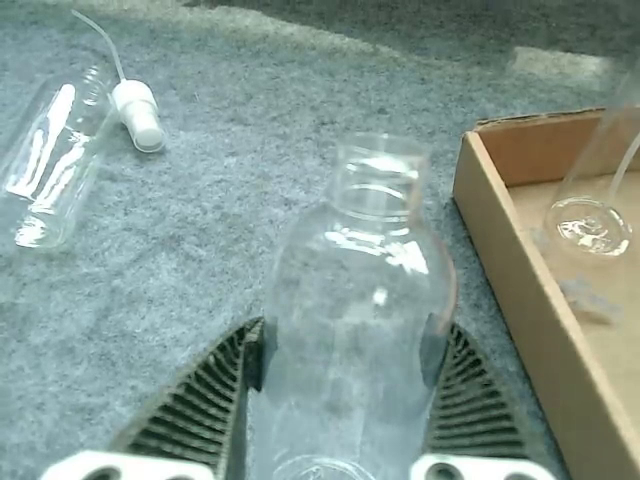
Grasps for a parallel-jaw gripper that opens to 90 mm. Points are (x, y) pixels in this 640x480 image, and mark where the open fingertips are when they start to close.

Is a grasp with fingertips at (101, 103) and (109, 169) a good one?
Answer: No

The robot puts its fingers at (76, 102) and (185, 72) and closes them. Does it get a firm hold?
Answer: No

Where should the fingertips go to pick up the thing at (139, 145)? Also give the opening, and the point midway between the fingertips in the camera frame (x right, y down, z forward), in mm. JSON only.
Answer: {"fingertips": [[106, 136], [180, 113]], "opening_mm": 44, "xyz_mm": [-109, -68, 264]}

